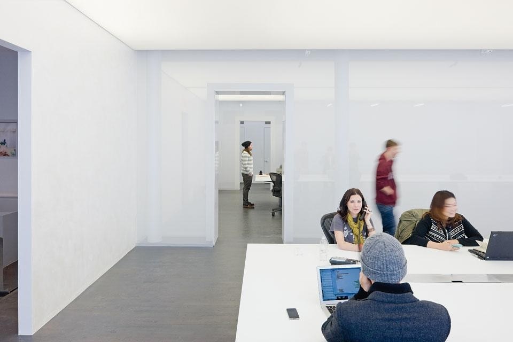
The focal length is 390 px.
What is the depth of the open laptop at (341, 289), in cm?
223.8
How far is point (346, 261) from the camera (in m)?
2.961
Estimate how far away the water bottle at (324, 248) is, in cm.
322.9
